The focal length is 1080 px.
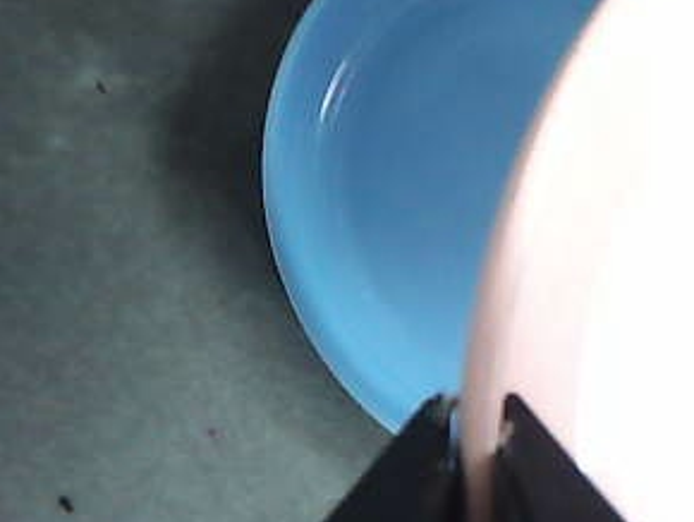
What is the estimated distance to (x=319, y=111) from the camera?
33.7 cm

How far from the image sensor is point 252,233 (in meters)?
0.347

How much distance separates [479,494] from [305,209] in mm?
228

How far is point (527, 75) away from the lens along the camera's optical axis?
0.363 metres

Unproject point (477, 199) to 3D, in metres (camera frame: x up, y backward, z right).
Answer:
(0.020, -0.356, 0.043)

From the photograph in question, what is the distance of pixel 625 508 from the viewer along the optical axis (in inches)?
6.73

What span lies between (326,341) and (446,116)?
0.086m

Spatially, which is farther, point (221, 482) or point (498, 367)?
point (221, 482)

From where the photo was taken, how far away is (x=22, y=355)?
0.330 metres

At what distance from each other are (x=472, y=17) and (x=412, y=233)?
0.250 feet

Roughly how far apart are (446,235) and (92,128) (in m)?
0.115

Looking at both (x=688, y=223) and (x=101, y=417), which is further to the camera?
(x=101, y=417)

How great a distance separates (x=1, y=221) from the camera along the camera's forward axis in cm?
33.4

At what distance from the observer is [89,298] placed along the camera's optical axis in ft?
1.100

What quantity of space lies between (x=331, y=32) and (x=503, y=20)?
0.065m

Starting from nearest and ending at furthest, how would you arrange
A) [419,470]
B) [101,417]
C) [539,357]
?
[419,470] → [539,357] → [101,417]

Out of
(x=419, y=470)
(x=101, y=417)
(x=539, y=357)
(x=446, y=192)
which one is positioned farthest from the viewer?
(x=446, y=192)

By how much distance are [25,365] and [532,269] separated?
0.207 metres

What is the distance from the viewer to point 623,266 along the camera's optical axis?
0.576 feet

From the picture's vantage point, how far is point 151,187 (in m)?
0.344

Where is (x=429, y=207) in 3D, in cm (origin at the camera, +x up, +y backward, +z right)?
(1.7, -35.2, 2.7)

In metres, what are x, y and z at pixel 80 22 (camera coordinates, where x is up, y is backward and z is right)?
(0.075, -0.347, -0.083)

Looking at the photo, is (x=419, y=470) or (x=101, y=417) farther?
(x=101, y=417)
